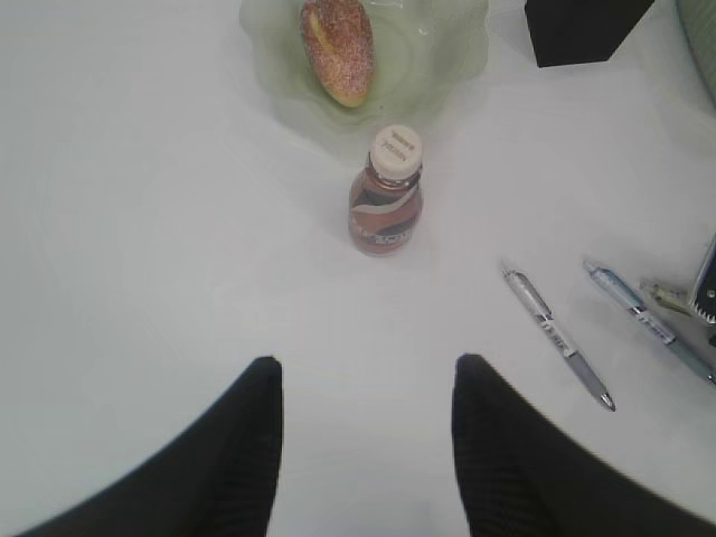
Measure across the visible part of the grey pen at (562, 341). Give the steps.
Actual span ~ 14.3 cm
Endpoints: (506, 266), (613, 409)
Apparent span = sqrt((613 - 506)**2 + (409 - 266)**2) = 179 px
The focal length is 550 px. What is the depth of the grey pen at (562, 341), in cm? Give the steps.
Distance = focal length * actual span / apparent span = 550 * 14.3 / 179 = 43.9 cm
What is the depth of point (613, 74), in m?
0.537
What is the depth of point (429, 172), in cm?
50.6
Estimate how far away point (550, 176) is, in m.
0.508
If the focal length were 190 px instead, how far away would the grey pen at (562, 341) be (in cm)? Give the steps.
Distance = focal length * actual span / apparent span = 190 * 14.3 / 179 = 15.2 cm
